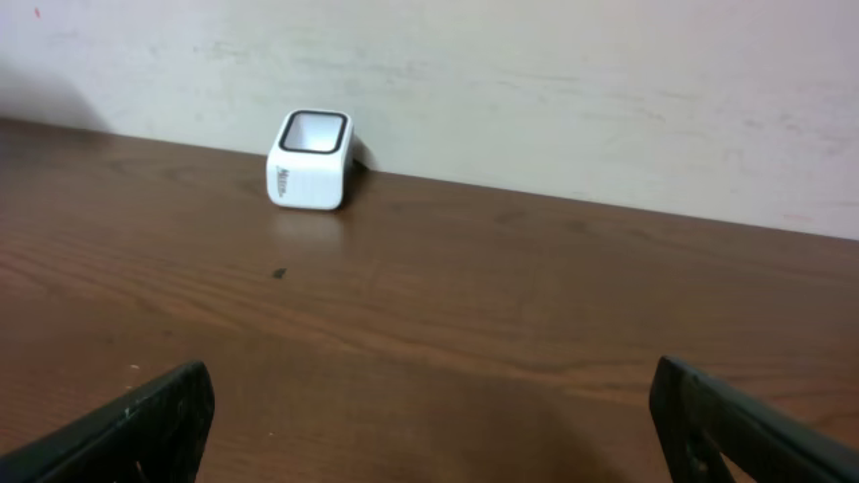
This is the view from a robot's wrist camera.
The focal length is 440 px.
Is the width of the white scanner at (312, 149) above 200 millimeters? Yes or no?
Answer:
No.
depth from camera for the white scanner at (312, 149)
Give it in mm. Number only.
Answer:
499
